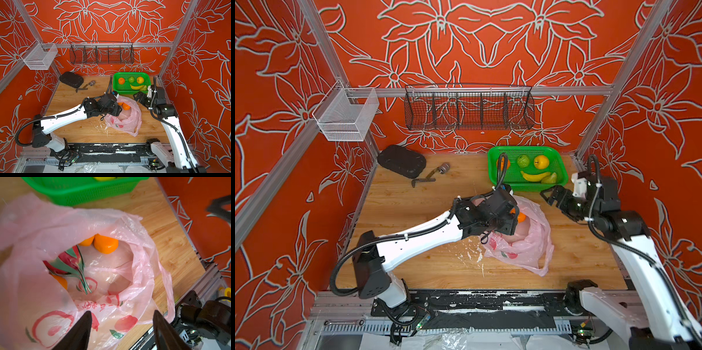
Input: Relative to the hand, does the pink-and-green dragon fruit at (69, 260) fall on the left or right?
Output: left
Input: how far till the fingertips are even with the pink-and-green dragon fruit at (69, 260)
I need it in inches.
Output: 5.4 inches
